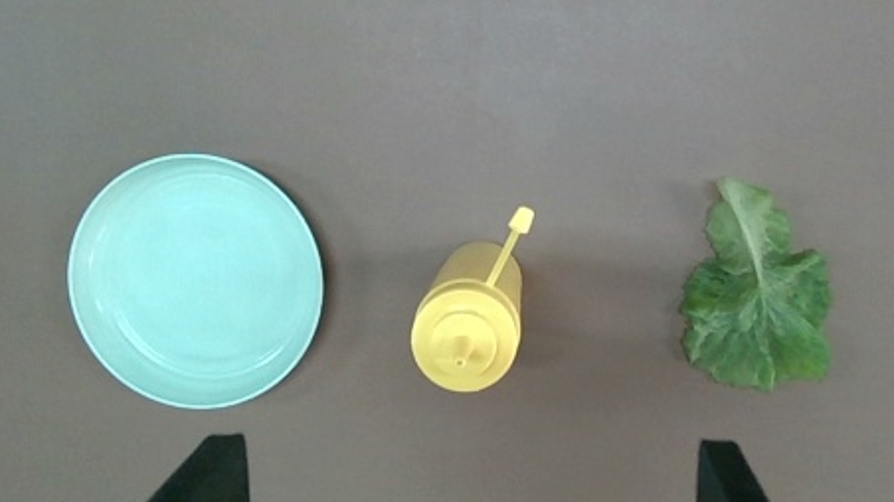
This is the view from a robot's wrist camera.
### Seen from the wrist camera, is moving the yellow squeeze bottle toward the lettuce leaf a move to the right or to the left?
right

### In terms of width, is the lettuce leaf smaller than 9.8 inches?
Yep.

